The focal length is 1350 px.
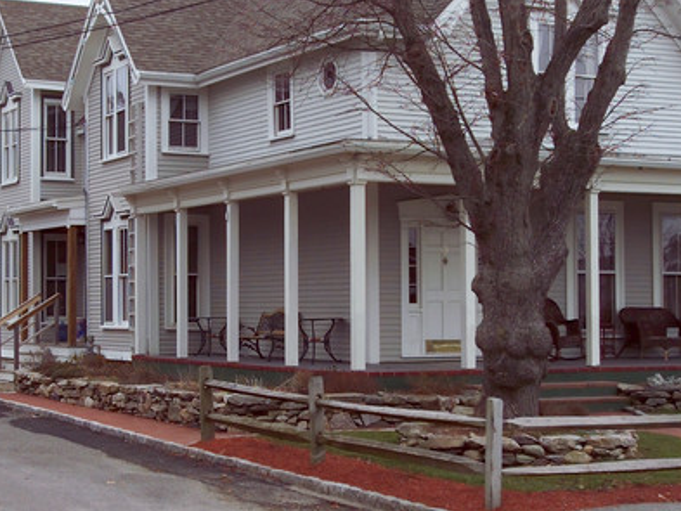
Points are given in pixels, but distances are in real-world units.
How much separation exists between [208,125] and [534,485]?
50.3 ft

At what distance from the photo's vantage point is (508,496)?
45.6 feet

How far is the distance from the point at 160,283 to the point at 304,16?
8.34 meters

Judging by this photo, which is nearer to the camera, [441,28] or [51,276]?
[441,28]

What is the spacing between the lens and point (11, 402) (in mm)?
25216

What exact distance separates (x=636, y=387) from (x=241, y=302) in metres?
8.50

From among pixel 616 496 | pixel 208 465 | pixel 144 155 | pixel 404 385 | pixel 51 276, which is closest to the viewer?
pixel 616 496

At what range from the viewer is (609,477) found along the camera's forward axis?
49.3 ft

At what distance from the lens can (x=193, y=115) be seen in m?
28.1

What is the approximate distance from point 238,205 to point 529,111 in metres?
10.7

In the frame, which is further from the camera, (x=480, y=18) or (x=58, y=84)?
(x=58, y=84)

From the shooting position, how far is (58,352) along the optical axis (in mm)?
30202

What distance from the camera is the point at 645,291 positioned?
26.6 metres

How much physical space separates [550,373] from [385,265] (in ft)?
12.1

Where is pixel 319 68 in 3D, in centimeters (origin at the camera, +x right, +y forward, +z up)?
(-37, 2387, 331)

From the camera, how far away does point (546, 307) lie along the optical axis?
23.2 meters

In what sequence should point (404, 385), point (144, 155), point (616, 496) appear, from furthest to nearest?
point (144, 155)
point (404, 385)
point (616, 496)

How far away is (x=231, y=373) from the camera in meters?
22.8

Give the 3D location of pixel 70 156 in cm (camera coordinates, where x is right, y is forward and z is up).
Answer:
(-651, 3217, 238)

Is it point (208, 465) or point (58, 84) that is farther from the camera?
point (58, 84)

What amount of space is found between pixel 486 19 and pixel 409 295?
8731 millimetres

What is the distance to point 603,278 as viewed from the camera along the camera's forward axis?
26.1m

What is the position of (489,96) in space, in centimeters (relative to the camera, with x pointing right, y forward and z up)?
(176, 1614, 189)
